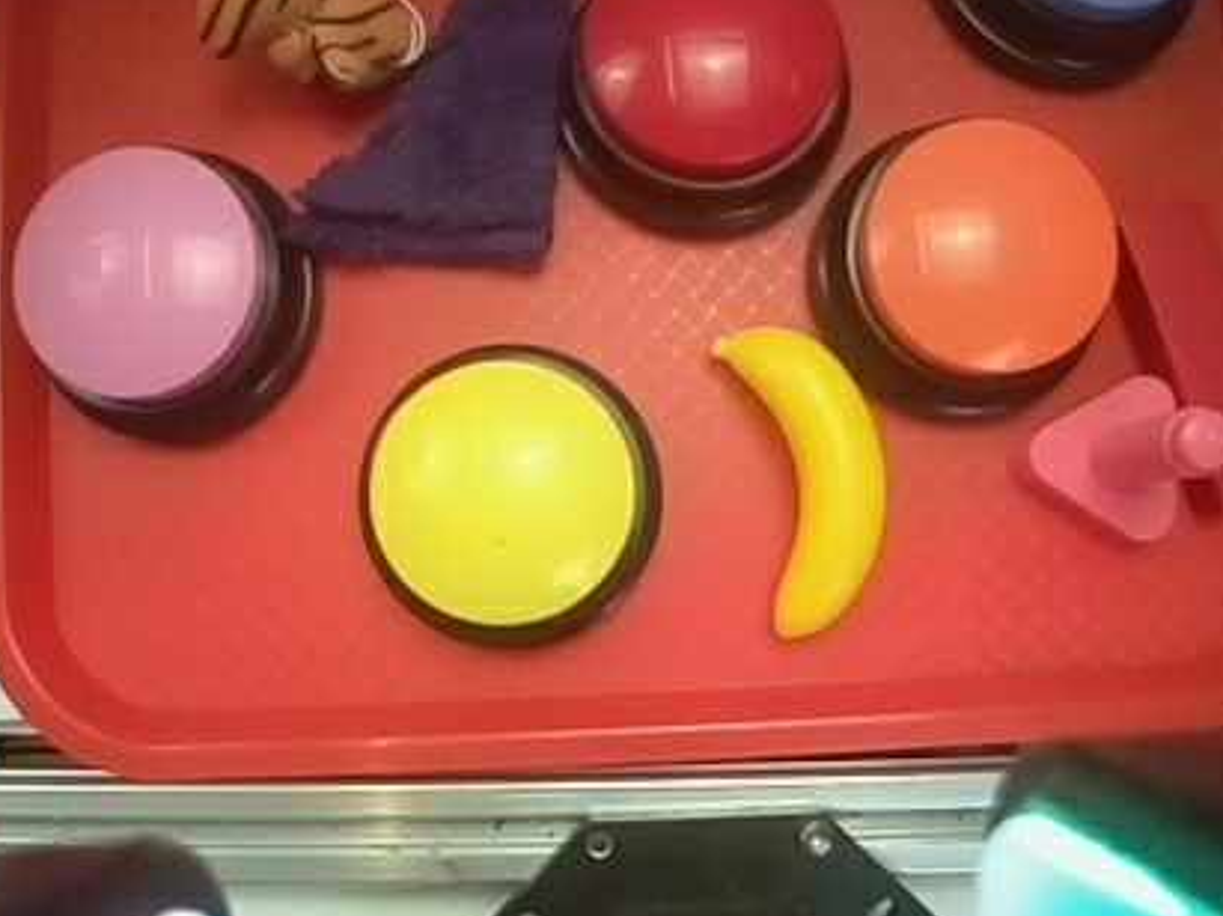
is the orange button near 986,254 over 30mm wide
Yes
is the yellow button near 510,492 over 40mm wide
Yes
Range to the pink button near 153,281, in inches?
10.2in
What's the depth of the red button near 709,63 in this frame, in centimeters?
26.1cm
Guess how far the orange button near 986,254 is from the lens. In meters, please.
0.262m
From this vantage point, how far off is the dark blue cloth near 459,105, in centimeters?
27.8cm
